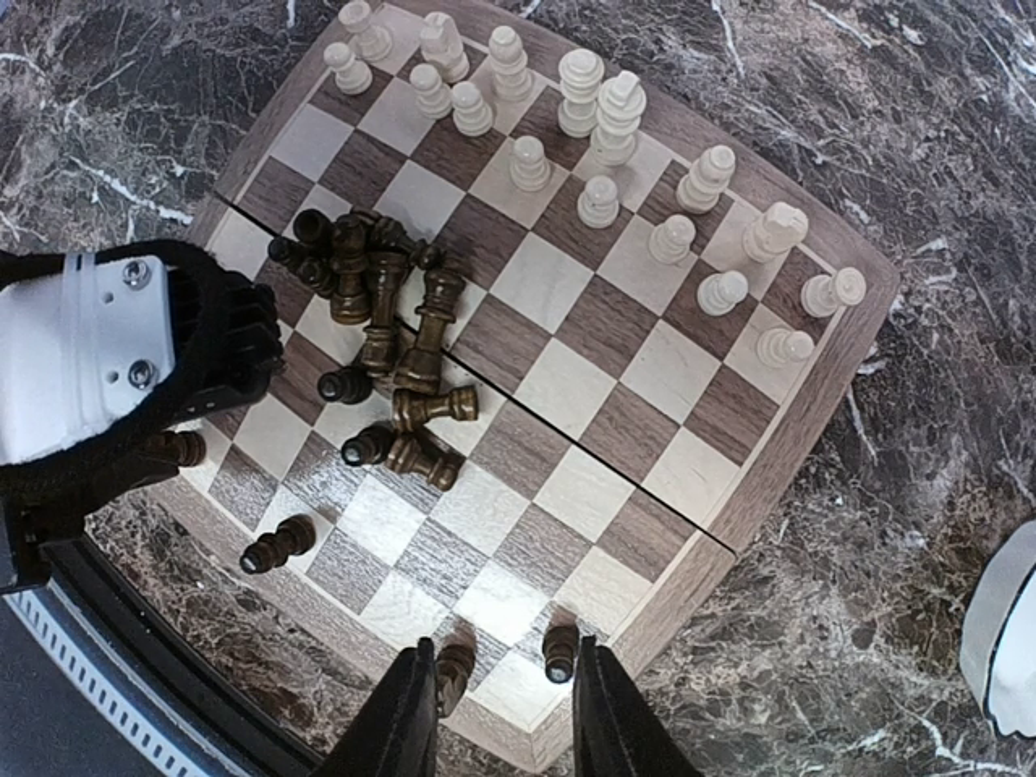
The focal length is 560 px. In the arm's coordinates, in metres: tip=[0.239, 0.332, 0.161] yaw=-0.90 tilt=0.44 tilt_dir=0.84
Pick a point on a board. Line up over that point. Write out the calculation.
Board: at (635, 444)
Spot straight below the gripper: (531, 517)
Error right in the picture ≈ 0.040 m
Error up in the picture ≈ 0.030 m
Picture right, in the arm's axes = (cos(yaw), sin(yaw)) = (cos(-0.90), sin(-0.90)) = (0.622, -0.783)
Picture up, in the arm's axes = (-sin(yaw), cos(yaw)) = (0.783, 0.622)
Move = error right × picture right + error up × picture up = 0.040 × (0.622, -0.783) + 0.030 × (0.783, 0.622) = (0.048, -0.013) m
New position = tip + move = (0.239, 0.332) + (0.048, -0.013) = (0.287, 0.319) m
Distance to move = √(0.048² + (-0.013)²) = 0.050 m
Lined up before moving (within 0.02 m)? 0.050 ≥ 0.02, so no
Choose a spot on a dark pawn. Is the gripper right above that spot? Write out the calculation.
Dark pawn: at (293, 538)
Spot straight below the gripper: (531, 517)
Error right in the picture ≈ -0.099 m
Error up in the picture ≈ -0.010 m
Picture right, in the arm's axes = (cos(yaw), sin(yaw)) = (cos(-0.90), sin(-0.90)) = (0.622, -0.783)
Picture up, in the arm's axes = (-sin(yaw), cos(yaw)) = (0.783, 0.622)
Move = error right × picture right + error up × picture up = -0.099 × (0.622, -0.783) + (-0.010) × (0.783, 0.622) = (-0.069, 0.071) m
New position = tip + move = (0.239, 0.332) + (-0.069, 0.071) = (0.170, 0.403) m
Distance to move = √((-0.069)² + 0.071²) = 0.099 m
Lined up (within 0.02 m)? 0.099 ≥ 0.02, so no
